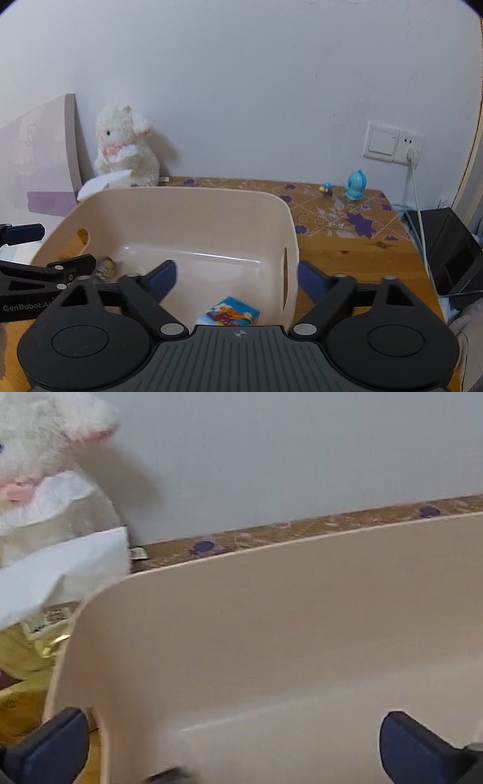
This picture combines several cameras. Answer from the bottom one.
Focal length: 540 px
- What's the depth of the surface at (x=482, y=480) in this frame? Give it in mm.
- Roughly 579 millimeters.
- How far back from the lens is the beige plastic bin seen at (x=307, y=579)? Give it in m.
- Roughly 0.31 meters.
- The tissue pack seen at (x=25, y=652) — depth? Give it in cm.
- Roughly 33 centimeters.
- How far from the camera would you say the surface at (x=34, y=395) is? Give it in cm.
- Roughly 39 centimeters.
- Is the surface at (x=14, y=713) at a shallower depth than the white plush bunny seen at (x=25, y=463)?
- Yes.
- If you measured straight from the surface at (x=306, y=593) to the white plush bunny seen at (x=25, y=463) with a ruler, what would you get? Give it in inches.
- Roughly 10 inches.
